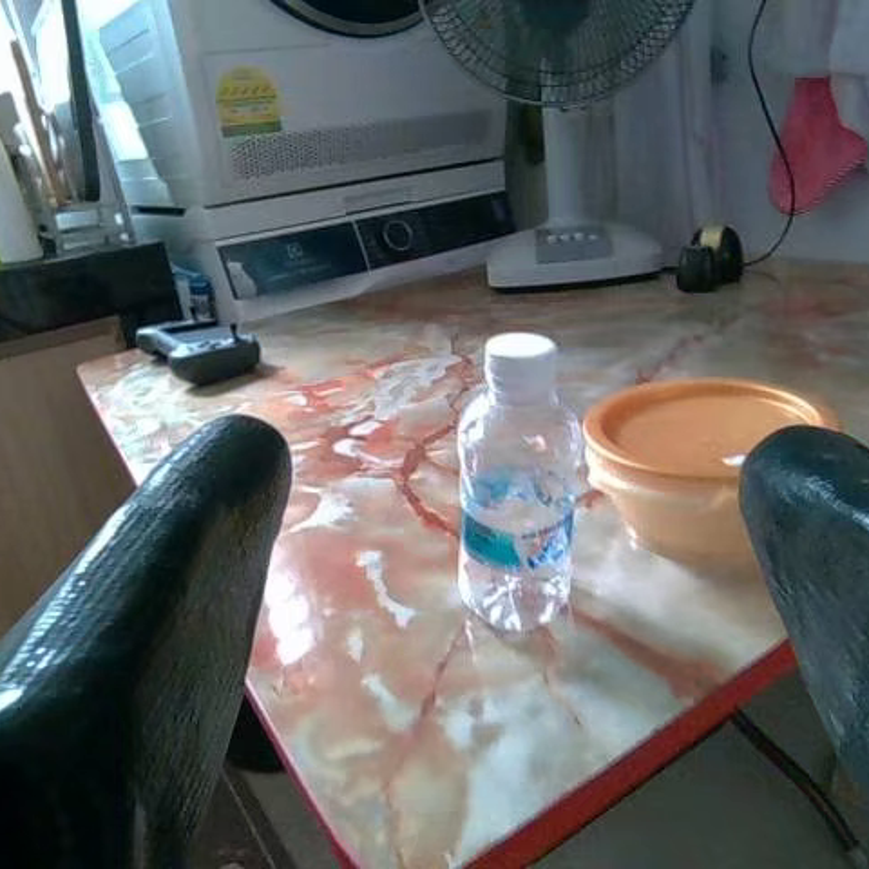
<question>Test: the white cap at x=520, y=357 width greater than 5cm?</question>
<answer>No</answer>
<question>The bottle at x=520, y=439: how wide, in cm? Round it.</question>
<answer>5cm</answer>
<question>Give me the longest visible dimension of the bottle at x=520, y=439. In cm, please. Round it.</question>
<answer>13cm</answer>
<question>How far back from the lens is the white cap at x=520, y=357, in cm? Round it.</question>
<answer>29cm</answer>
